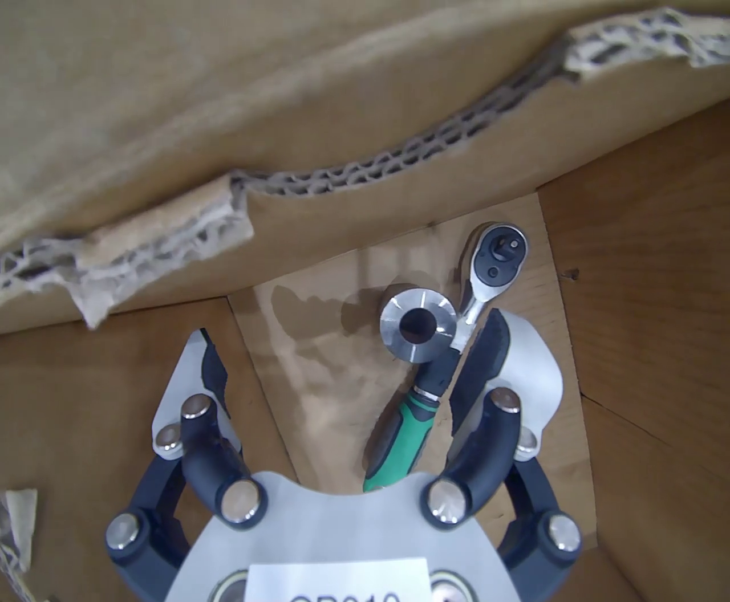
Depth of the surface at (361, 558) from the viewer?
0.05m

What distance is the surface at (506, 354) from the camera at?
0.08m

Camera distance of the surface at (364, 549)?
0.06m

which one is more distant the surface at (278, 589) or the surface at (491, 383)
the surface at (491, 383)

Measure how far the surface at (361, 558) and the surface at (491, 383) are from each other.
0.05m

